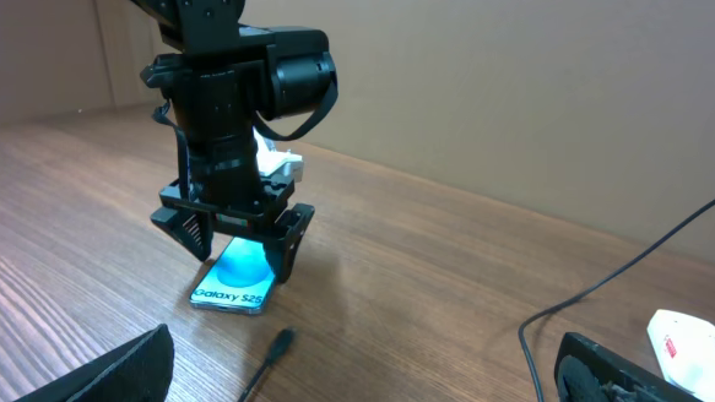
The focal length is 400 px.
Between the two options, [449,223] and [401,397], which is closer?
[401,397]

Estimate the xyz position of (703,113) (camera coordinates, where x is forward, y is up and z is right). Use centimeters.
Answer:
(44.8, 10.2, 40.0)

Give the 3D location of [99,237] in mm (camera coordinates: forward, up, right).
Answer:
(443, -40, -285)

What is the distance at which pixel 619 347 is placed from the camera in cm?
34.8

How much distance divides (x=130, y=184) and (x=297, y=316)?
36.5 cm

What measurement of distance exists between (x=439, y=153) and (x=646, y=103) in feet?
0.93

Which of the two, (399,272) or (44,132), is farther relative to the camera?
(44,132)

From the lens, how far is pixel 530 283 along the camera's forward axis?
16.78 inches

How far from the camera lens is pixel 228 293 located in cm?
36.4

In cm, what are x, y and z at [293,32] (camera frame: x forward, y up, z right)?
(29.9, 12.6, -4.8)

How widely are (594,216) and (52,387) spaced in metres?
0.62

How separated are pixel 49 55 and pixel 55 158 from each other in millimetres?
308

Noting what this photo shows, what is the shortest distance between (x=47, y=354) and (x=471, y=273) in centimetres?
38.5

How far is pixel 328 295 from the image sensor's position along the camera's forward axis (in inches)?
15.10

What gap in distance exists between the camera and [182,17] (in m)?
0.24

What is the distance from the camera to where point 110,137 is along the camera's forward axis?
732 mm

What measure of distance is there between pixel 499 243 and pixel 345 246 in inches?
7.72

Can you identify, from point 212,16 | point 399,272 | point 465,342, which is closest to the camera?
point 212,16

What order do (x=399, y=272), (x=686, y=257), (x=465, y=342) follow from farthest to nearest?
1. (x=686, y=257)
2. (x=399, y=272)
3. (x=465, y=342)

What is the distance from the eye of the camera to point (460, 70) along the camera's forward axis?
0.58m

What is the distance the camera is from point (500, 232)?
52.3 centimetres

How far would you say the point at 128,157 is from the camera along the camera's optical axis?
2.152 ft

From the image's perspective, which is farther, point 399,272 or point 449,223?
point 449,223
